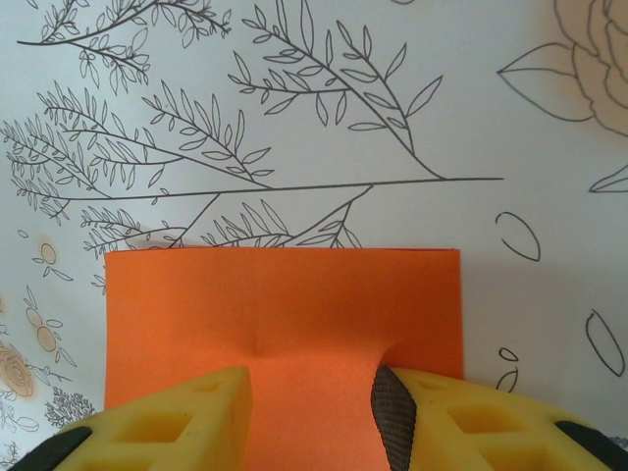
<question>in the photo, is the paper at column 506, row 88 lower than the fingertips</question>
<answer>no</answer>
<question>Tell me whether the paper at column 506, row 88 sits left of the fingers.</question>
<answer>no</answer>
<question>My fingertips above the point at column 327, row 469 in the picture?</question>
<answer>yes</answer>
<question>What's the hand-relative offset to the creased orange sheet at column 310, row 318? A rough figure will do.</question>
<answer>left: 3 mm / up: 15 mm / forward: 5 mm</answer>
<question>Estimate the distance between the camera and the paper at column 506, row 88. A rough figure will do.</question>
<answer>65 mm</answer>
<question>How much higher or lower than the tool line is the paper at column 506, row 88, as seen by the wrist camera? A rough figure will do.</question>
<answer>up: 67 mm</answer>
